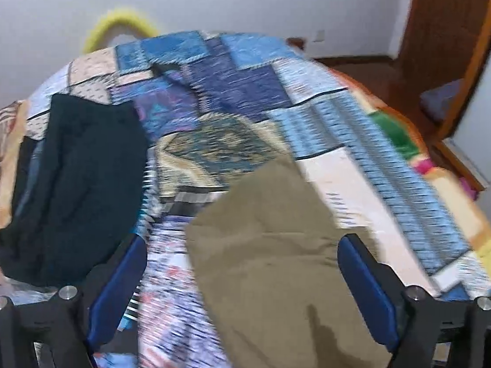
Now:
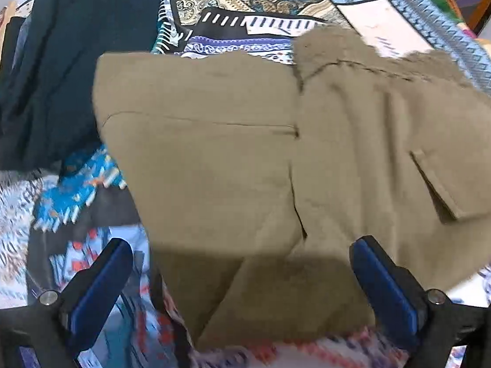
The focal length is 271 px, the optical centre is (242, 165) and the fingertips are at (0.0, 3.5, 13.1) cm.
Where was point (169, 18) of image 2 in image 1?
[152, 187]
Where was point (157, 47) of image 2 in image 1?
[142, 217]
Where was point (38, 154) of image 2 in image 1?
[49, 275]
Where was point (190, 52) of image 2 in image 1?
[169, 230]
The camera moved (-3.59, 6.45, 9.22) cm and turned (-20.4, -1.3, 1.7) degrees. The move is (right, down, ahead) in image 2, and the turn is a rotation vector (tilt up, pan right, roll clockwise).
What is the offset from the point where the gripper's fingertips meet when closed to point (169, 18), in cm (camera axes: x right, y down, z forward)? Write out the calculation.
In image 1: (152, 187)
Lens distortion: too large to triangulate
Depth ≈ 25.1 cm
Right of the camera ≈ -7.7 cm
Down from the camera ≈ -15.6 cm
Offset = (right, down, depth) - fingertips = (-7.7, -15.6, 25.1) - (0.0, 3.5, 13.1) = (-7.7, -19.1, 12.0) cm
If I closed now, would that point be between the fingertips? no
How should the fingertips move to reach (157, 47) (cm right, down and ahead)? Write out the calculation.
In image 1: (142, 217)
Lens distortion: too large to triangulate
Depth ≈ 22.4 cm
Right of the camera ≈ -7.8 cm
Down from the camera ≈ -10.9 cm
Offset = (right, down, depth) - fingertips = (-7.8, -10.9, 22.4) - (0.0, 3.5, 13.1) = (-7.8, -14.4, 9.3) cm
If I closed now, would that point be between the fingertips? no
